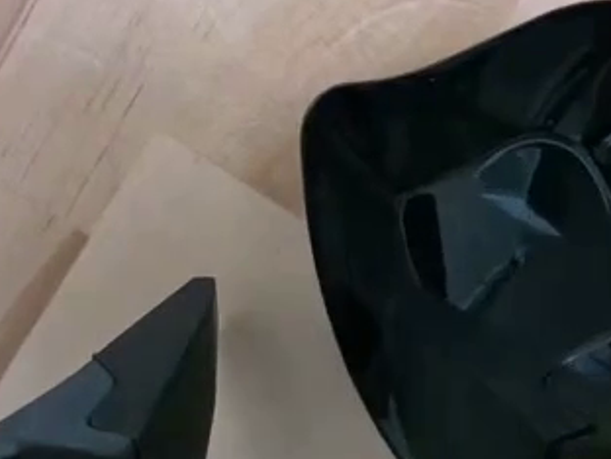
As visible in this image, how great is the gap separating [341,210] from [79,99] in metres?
0.049

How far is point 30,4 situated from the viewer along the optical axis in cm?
10.0

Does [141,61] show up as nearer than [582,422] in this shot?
No

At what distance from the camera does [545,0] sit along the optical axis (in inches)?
4.91

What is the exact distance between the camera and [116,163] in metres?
0.109

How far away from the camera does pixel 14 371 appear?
0.363 ft

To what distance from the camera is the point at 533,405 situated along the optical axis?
68mm

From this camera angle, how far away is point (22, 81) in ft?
0.335

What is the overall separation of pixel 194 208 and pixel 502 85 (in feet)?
0.188

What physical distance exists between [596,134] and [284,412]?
76 mm

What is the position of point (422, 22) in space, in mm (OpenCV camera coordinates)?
(22, -39, 119)

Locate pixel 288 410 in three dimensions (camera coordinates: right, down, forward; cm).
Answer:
(-0.4, 3.5, 12.6)

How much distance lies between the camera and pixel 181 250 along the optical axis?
0.376 feet

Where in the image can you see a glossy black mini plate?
(602, 179)

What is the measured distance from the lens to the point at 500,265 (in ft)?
0.376

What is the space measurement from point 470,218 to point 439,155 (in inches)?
0.49

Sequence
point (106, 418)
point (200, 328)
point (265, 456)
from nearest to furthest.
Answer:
point (106, 418), point (200, 328), point (265, 456)

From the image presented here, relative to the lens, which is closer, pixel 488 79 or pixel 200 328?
pixel 200 328
